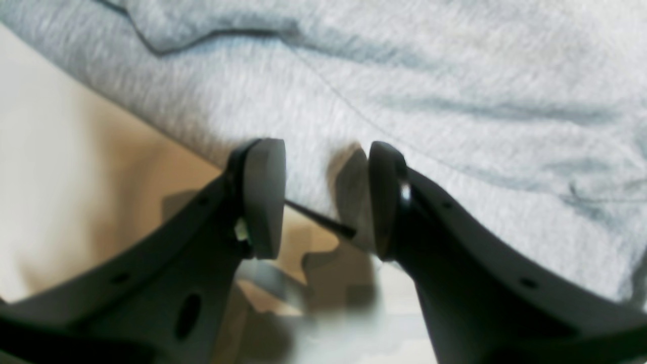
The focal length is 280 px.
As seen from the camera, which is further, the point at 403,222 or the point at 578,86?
the point at 578,86

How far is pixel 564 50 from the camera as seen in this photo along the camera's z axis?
0.12 m

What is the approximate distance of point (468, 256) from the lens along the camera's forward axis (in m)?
0.06

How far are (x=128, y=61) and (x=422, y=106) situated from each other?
0.13 meters

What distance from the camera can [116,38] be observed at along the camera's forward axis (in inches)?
4.48

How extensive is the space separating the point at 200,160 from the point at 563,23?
0.566 feet

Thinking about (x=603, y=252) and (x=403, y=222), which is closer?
(x=403, y=222)

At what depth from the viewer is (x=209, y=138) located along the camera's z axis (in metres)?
0.12

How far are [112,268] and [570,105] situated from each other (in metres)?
0.18

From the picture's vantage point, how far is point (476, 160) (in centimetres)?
12.9

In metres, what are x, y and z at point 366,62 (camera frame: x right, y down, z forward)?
(0.019, -0.052, 0.121)

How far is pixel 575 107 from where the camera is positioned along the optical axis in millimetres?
126

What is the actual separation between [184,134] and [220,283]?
6.8 centimetres

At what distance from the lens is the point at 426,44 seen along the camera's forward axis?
0.12m

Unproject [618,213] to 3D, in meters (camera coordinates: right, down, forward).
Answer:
(0.147, 0.015, 0.135)

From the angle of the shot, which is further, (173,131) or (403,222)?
(173,131)

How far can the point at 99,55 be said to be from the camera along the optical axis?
11.3 cm

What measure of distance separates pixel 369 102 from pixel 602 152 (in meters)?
0.11

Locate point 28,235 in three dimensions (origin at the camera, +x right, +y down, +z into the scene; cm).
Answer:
(-13.0, 2.3, 11.9)

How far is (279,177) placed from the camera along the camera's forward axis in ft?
0.33

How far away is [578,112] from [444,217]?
0.11 meters
